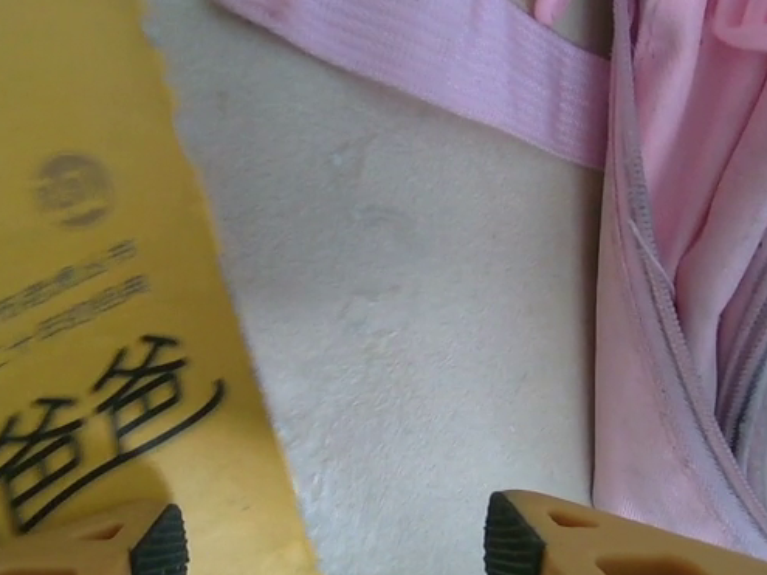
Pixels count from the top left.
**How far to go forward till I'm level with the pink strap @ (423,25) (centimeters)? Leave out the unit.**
6.1

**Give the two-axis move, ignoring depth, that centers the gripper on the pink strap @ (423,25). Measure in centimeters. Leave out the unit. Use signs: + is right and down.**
(1.6, -6.9)

